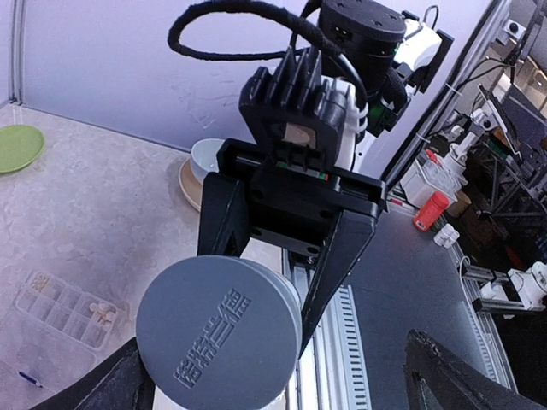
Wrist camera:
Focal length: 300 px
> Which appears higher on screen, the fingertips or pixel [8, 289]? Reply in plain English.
Pixel [8, 289] is higher in the camera image.
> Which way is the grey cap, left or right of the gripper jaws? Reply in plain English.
To grasp the grey cap, the jaws have to slide left.
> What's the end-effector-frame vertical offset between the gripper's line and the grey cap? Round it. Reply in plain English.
In the gripper's frame, the grey cap sits relative to its pointing line, up or down, at 0.02 m up.
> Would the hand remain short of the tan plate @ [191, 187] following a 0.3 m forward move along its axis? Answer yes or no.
Yes
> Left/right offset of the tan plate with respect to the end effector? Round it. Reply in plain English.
Compared with the fingertips, the tan plate sits off to the side by 0.14 m left.
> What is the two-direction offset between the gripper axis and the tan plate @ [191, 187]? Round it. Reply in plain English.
The in-plane displacement from the gripper axis to the tan plate @ [191, 187] amounts to 0.14 m left and 0.11 m down.
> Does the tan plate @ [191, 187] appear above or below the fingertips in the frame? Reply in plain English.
The tan plate @ [191, 187] appears above the fingertips in the frame.
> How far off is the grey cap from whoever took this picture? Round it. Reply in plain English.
The z-distance from the camera to the grey cap is 0.08 m.
